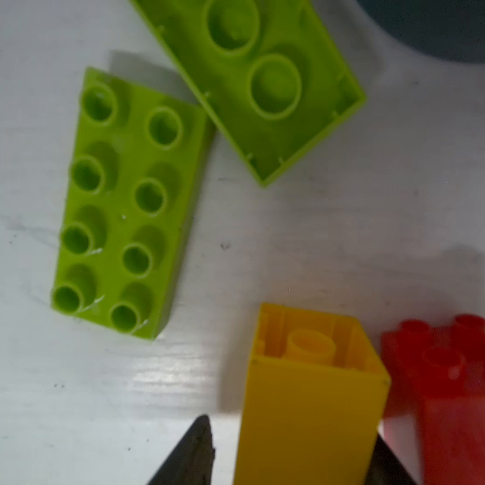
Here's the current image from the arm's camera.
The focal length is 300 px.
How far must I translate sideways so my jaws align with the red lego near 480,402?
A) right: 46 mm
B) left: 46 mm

A

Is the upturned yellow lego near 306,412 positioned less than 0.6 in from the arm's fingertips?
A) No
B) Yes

A

